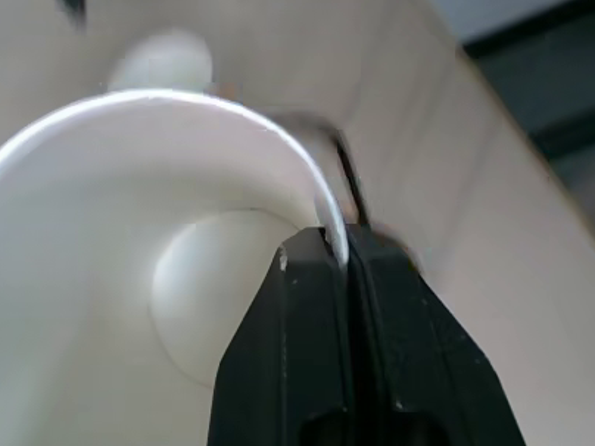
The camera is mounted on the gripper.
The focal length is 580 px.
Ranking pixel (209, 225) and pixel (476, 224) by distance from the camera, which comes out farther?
pixel (476, 224)
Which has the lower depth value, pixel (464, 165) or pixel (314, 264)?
pixel (314, 264)
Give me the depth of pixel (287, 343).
~6.5 cm
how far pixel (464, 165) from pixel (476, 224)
~3.9 cm
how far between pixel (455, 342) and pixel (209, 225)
~9.2 cm
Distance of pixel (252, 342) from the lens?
~6.7 cm
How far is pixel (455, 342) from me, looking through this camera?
~6.7 cm
